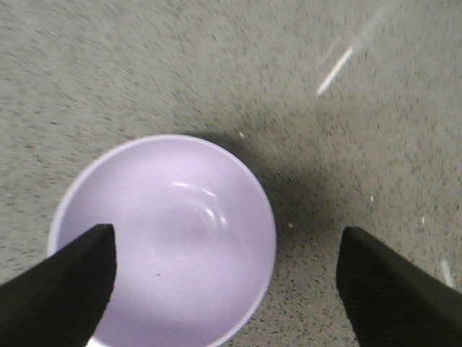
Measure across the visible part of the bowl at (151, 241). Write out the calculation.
Physical size ~ 13.4 cm
Edge pixels: (48, 241), (275, 241)
Size in the image = 275 - 48 = 227 px
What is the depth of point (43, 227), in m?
0.264
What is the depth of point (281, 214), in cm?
29.0
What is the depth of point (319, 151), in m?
0.307
